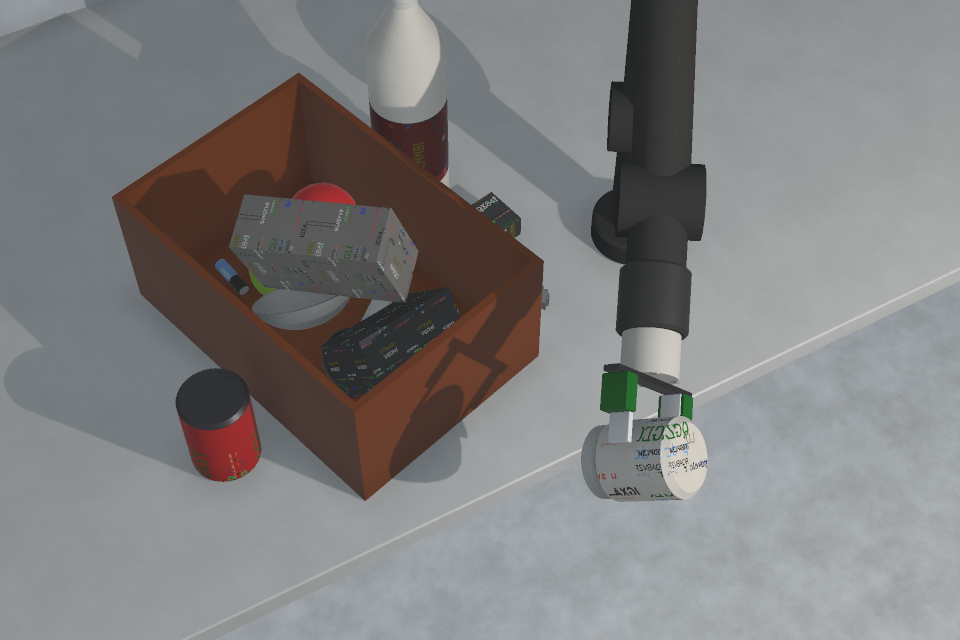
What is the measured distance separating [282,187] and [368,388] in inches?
14.26

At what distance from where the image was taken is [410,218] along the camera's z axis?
1.700 m

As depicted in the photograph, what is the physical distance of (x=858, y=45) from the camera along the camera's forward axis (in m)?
1.977

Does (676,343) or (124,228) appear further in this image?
(124,228)

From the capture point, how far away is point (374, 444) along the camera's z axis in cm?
151.5

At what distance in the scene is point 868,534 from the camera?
245.0 centimetres

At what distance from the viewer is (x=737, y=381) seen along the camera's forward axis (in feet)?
5.525

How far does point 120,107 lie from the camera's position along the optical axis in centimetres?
191.1

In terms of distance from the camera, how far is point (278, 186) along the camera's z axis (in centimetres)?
179.5

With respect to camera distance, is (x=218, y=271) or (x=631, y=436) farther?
(x=218, y=271)

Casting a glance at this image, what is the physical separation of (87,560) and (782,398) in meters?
1.407

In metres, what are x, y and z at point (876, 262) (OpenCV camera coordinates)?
(0.460, -0.067, 1.766)

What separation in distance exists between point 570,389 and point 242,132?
0.460m

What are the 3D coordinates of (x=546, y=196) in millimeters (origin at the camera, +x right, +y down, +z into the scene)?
(80, -148, 1825)

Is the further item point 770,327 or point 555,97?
point 555,97

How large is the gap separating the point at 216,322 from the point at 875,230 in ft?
2.547

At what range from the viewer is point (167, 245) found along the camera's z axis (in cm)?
156.2

